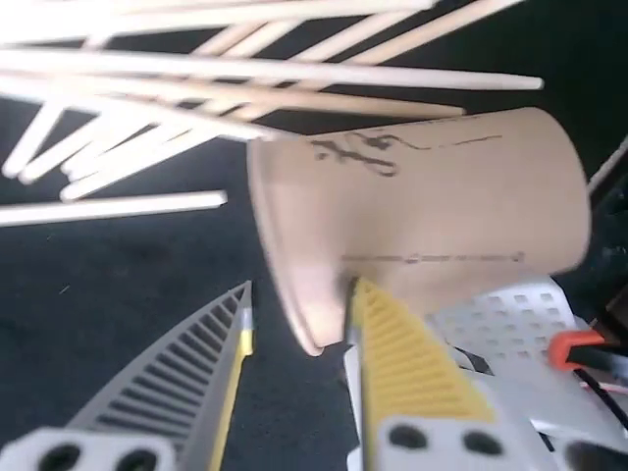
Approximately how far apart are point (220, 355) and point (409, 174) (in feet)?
0.276

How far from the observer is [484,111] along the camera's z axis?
17.0cm

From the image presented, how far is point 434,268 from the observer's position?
0.503 ft

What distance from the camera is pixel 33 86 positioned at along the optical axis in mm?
162

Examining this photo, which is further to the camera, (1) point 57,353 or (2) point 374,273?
(1) point 57,353

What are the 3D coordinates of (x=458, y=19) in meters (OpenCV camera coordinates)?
(0.054, -0.073, 0.155)

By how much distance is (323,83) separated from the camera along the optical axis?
163 mm

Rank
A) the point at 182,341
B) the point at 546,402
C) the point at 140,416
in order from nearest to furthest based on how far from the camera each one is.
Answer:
the point at 140,416 → the point at 182,341 → the point at 546,402

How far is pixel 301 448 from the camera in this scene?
0.245 metres

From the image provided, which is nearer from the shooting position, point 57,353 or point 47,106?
point 47,106

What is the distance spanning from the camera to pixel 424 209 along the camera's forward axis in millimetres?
147

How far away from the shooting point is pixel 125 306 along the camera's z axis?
0.201 m

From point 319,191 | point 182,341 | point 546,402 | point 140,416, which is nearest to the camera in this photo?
point 140,416

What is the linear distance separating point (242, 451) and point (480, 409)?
19.8cm

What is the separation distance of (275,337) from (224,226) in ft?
0.204

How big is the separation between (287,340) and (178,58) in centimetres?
13.2

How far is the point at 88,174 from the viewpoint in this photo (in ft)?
0.578

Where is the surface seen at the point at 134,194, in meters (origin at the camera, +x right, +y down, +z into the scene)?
(-0.068, -0.014, 0.180)

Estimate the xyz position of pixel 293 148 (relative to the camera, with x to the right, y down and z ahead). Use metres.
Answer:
(-0.003, -0.027, 0.149)

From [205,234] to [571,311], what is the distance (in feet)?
0.590

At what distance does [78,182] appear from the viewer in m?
0.177

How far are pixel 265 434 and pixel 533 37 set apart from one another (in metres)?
0.221
